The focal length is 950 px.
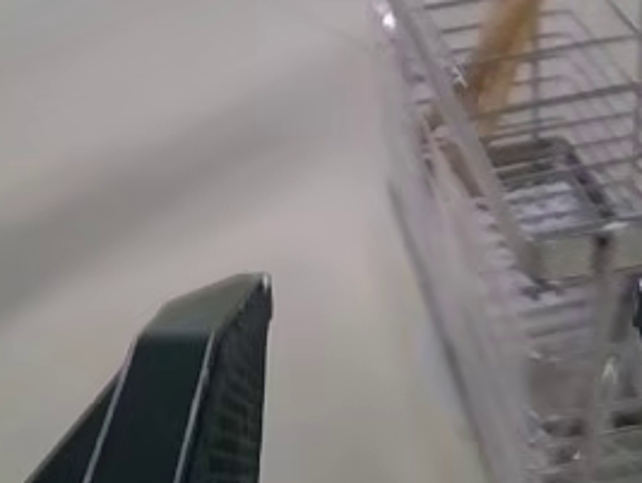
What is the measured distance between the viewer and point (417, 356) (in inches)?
13.83

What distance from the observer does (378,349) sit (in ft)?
1.166

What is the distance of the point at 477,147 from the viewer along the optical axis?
0.220 m

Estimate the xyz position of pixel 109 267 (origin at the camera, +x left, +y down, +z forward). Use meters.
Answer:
(0.092, 0.012, 0.414)

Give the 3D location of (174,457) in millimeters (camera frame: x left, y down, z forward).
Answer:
(10, 15, 66)

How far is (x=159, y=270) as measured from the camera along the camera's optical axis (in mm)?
408

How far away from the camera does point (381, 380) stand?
34.3cm

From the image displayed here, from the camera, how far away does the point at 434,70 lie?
0.848 feet

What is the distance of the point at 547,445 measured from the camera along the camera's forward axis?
23.3cm

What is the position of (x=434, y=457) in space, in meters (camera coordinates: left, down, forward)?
(-0.037, 0.072, 0.314)

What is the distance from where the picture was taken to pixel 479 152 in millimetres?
217

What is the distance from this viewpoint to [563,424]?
0.740ft

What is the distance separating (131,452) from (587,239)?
13.7cm
